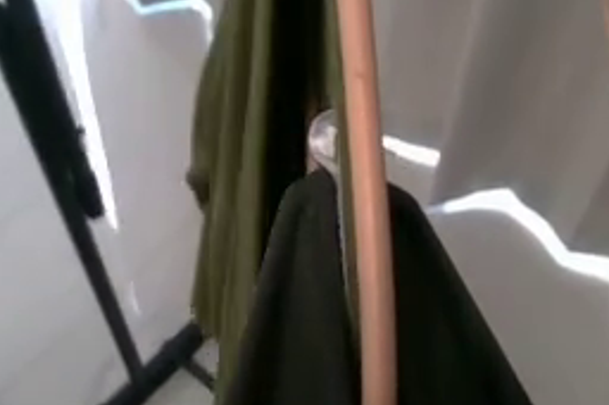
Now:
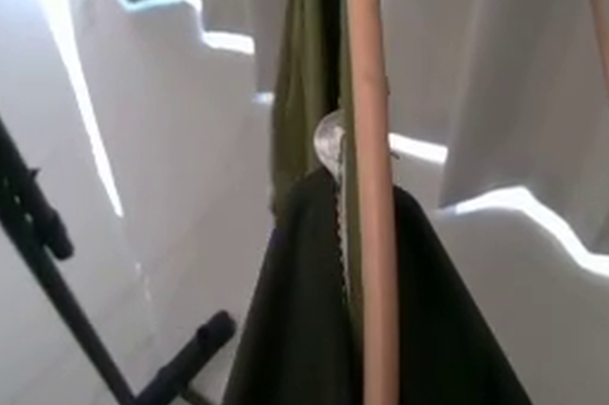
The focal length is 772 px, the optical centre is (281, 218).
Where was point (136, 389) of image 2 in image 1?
[144, 357]
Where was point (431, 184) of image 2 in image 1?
[423, 186]
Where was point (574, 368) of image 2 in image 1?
[551, 355]
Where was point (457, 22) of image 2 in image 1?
[454, 31]
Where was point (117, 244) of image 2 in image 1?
[126, 228]
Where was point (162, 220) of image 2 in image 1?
[169, 208]
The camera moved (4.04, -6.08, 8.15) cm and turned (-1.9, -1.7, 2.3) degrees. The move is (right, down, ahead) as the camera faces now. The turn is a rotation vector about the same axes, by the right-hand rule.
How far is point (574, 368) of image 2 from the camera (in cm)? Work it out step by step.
Same point in image 1: (551, 355)
Lens distortion: small
Without the rotation = (551, 355) rotated by (1.9, 1.7, -2.3) degrees = (580, 319)
Disparity in y = 319 - 368 = -49 px
Pixels from centre = 319 - 218 = 101 px
Depth = (focal length × move down - pixels from centre × move ahead) / disparity = (772 × (-6.08) - 101 × 8.15) / (-49) = (-4693.76 - 823.15) / (-49) = -5516.91 / (-49) = 112.6 cm
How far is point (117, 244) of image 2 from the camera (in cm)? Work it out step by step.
Same point in image 1: (126, 228)
Lens distortion: small
Without the rotation = (126, 228) rotated by (1.9, 1.7, -2.3) degrees = (150, 208)
Disparity in y = 208 - 244 = -36 px
Pixels from centre = 208 - 218 = -10 px
Depth = (focal length × move down - pixels from centre × move ahead) / disparity = (772 × (-6.08) - (-10) × 8.15) / (-36) = (-4693.76 - (-81.5)) / (-36) = -4612.26 / (-36) = 128.1 cm
